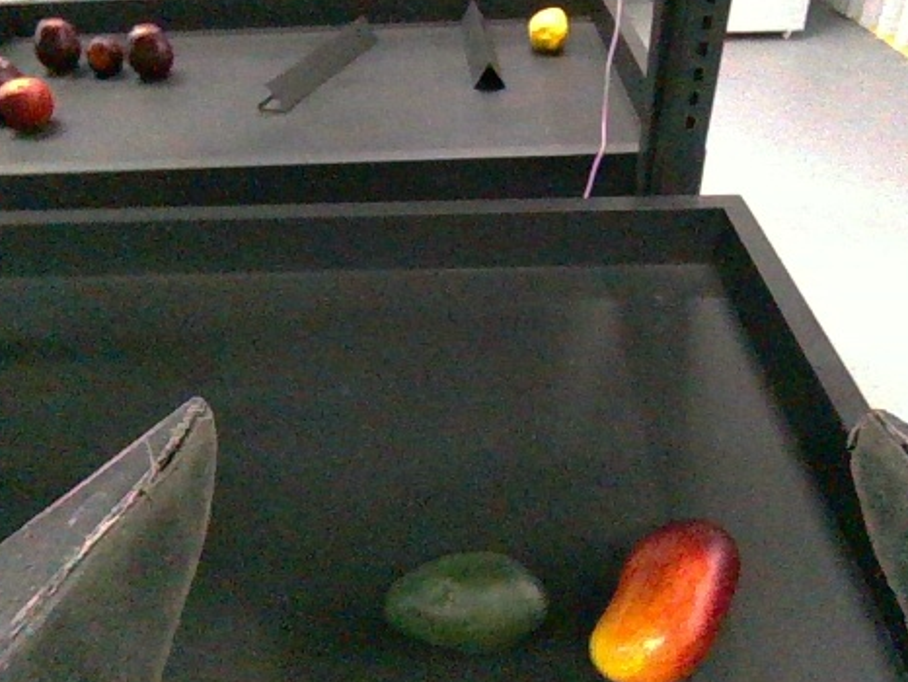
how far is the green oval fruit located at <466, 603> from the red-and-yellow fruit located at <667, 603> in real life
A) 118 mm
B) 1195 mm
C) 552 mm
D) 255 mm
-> A)
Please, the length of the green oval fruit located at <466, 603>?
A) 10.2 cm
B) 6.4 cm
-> A)
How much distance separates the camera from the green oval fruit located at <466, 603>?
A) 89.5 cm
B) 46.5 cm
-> B)
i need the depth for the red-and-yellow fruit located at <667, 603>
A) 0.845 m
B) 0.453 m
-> B)
